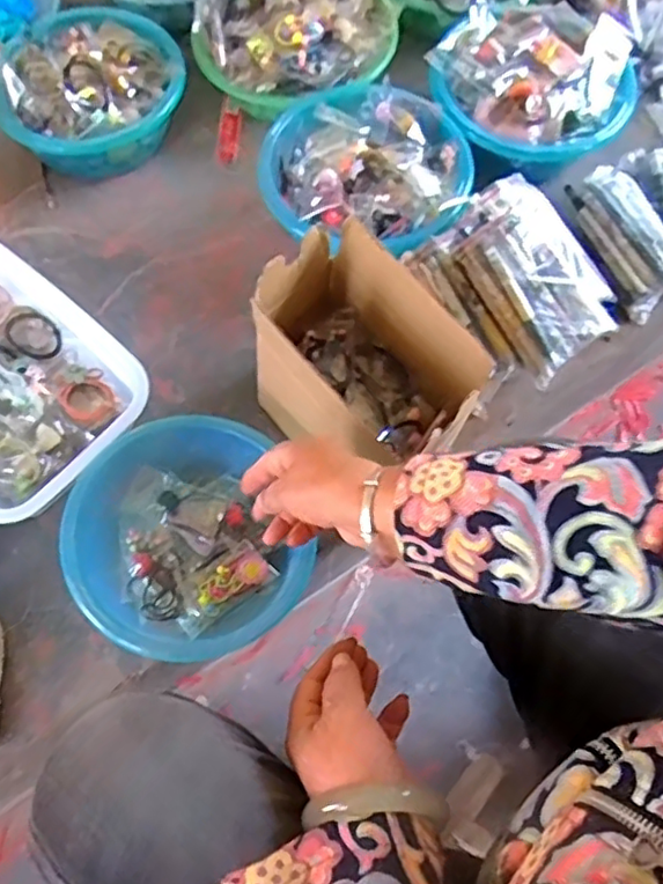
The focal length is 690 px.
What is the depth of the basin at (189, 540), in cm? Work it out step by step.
Edges: (58, 548), (317, 548)
Physical size ≈ 24.4 cm
Size in the image = 317 - 58 = 259 px
Depth = focal length * physical size / size in the image = 690 * 24.4 / 259 = 65.0 cm
